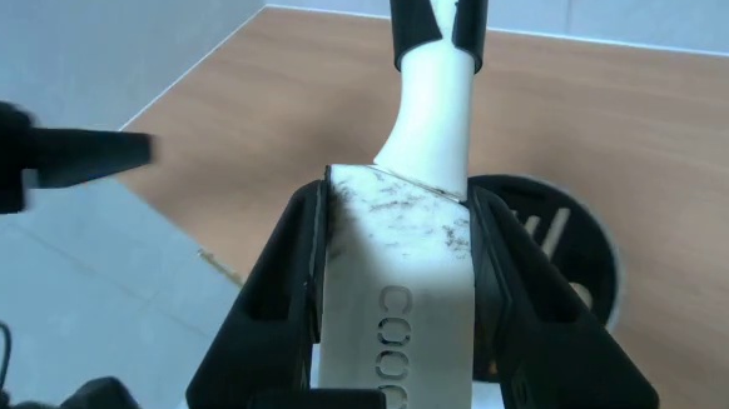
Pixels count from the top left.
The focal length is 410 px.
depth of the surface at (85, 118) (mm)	899
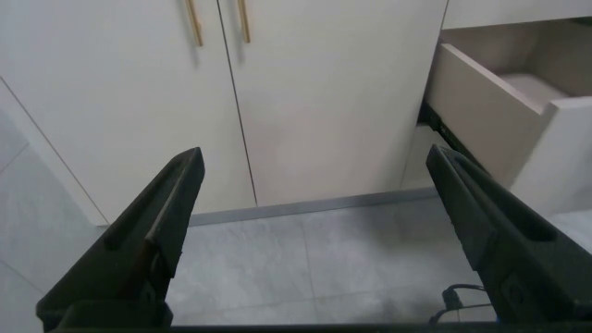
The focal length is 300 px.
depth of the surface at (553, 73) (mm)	712
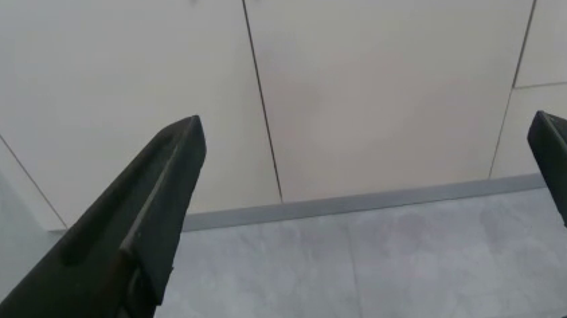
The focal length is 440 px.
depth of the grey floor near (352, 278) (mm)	881
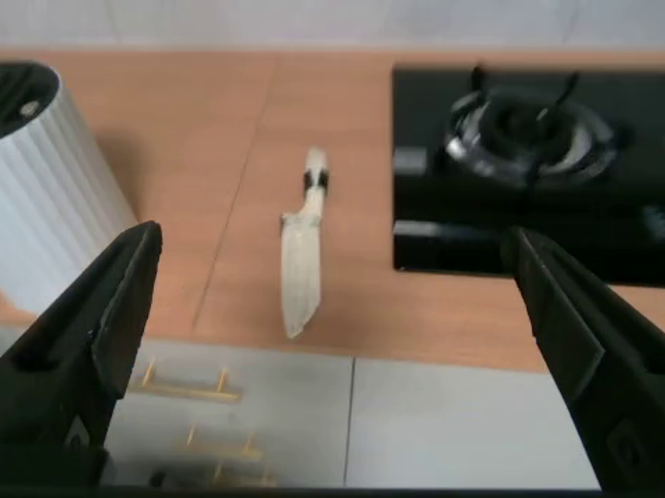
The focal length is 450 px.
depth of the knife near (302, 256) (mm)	489
